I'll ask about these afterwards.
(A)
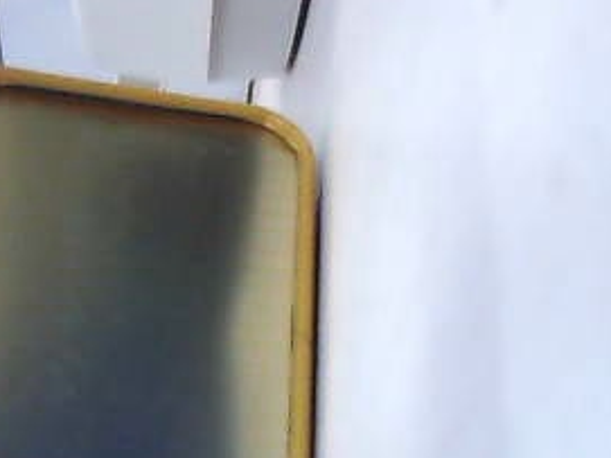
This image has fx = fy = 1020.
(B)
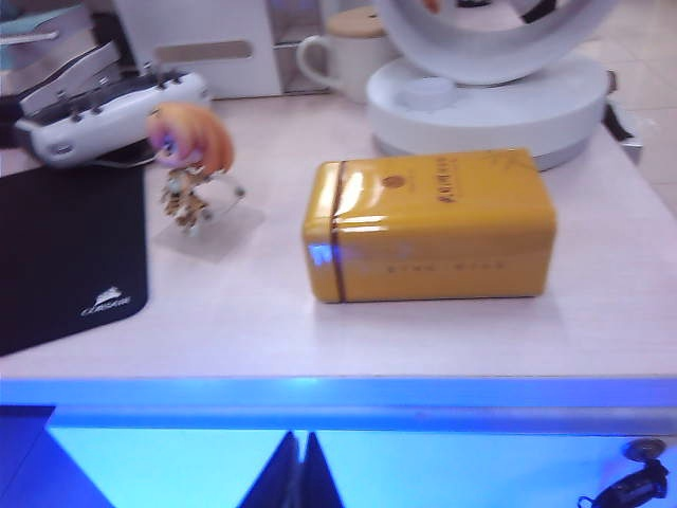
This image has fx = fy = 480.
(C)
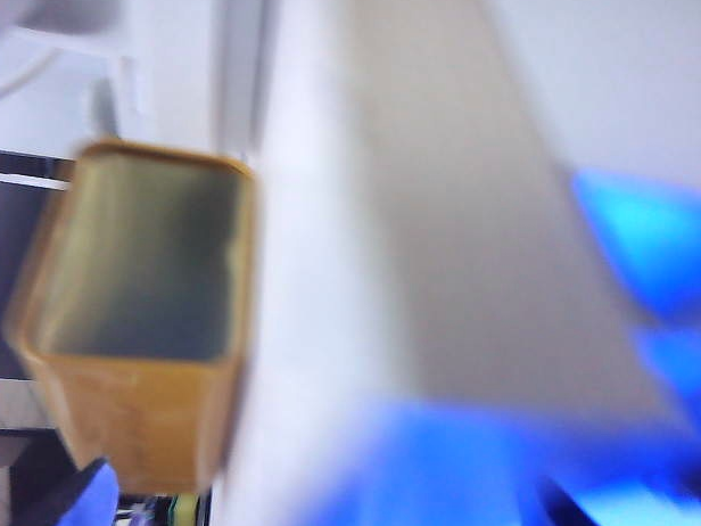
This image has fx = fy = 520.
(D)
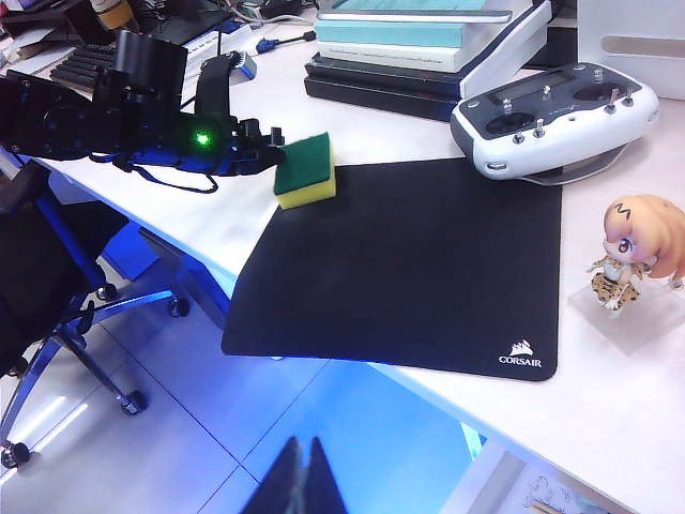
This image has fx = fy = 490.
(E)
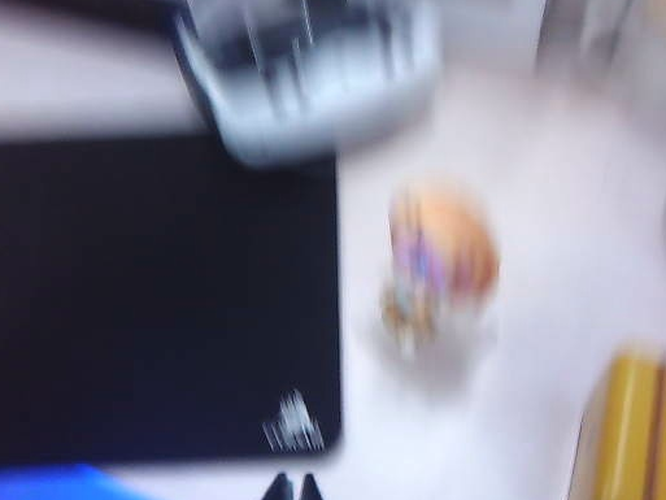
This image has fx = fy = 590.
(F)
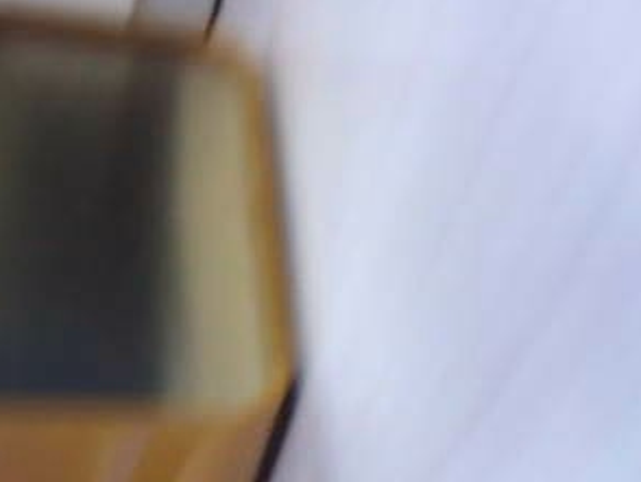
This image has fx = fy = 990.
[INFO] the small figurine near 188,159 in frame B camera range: 32.0cm
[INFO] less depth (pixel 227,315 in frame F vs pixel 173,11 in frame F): Pixel 227,315 in frame F
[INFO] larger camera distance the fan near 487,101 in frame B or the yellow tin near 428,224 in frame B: The fan
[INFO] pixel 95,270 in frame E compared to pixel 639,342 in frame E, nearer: Pixel 639,342 in frame E
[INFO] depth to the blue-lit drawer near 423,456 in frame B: 30.5cm
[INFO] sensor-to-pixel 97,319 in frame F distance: 13.5cm
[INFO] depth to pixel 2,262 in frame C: 69.6cm
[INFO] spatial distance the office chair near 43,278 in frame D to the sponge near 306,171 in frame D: 101.9cm
